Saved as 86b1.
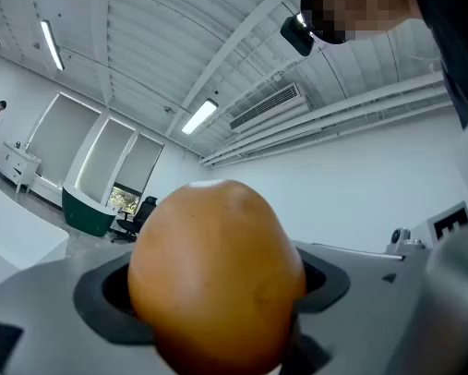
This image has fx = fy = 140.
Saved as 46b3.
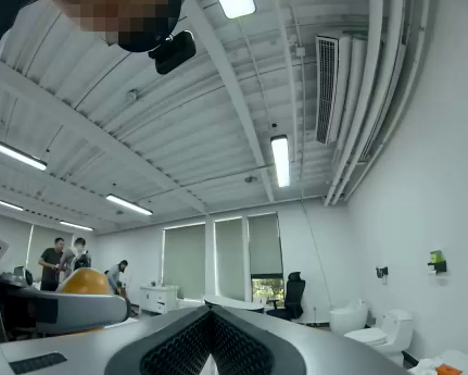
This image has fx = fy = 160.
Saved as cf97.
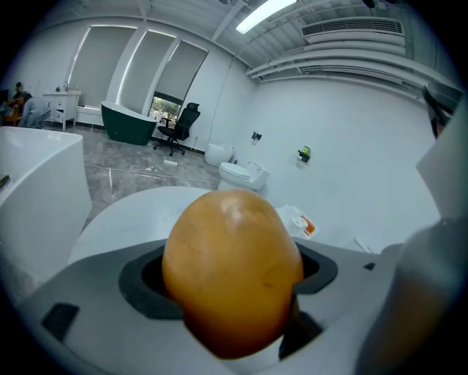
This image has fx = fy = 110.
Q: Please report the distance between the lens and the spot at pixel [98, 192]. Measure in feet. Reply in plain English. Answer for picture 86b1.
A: Roughly 7.5 ft from the viewpoint.
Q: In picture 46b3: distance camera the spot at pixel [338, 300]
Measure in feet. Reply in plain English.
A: The depth is 7.8 ft.
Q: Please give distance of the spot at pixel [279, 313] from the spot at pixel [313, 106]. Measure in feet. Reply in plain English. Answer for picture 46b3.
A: It's about 10.0 ft.
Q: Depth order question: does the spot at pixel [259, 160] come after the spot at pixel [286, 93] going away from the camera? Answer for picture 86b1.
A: Yes
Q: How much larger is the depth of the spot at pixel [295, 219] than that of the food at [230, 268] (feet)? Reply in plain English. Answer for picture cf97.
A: Estimated 2.0 ft.
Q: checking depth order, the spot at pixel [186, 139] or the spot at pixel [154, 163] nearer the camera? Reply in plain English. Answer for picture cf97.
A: That's the spot at pixel [154, 163].
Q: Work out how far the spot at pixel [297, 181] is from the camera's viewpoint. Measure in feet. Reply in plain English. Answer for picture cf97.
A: Looks like 4.5 ft.
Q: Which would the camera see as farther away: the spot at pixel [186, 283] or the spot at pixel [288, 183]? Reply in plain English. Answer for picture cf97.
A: That would be the spot at pixel [288, 183].
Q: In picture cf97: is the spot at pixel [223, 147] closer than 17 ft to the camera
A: Yes
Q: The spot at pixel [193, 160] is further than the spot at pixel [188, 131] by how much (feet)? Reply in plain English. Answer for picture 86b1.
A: Estimated 4.2 ft.
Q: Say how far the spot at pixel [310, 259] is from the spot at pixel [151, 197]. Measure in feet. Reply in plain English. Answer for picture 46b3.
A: Just about 11.3 ft.
